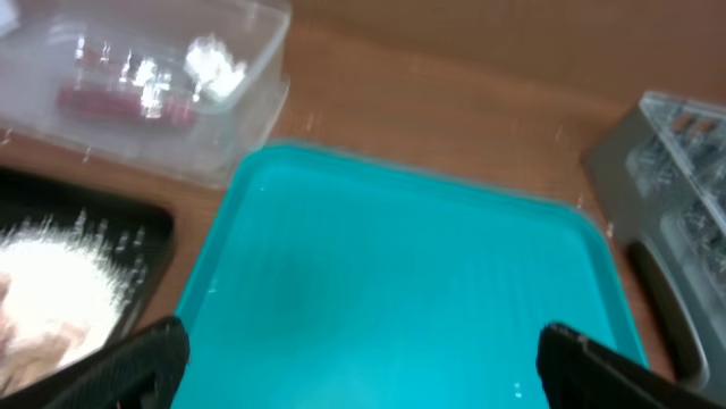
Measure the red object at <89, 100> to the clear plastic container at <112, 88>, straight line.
3.6 centimetres.
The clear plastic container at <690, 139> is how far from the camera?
49.2 centimetres.
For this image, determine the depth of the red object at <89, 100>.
31.2 centimetres.
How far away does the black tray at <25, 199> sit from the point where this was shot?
31.4 centimetres.
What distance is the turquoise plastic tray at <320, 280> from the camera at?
33.1 centimetres.
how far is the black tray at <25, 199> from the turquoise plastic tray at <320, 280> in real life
26.3 centimetres.
